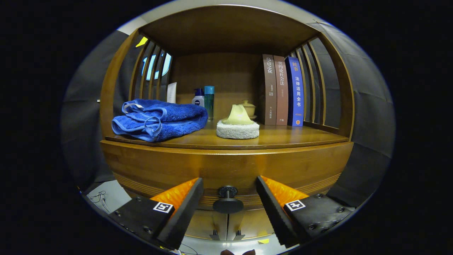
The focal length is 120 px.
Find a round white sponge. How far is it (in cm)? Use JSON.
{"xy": [228, 131], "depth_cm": 17.3}
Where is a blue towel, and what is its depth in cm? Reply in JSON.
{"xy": [172, 125], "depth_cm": 16.9}
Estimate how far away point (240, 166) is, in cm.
12.8
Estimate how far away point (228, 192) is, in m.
0.121
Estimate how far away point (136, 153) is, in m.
0.123
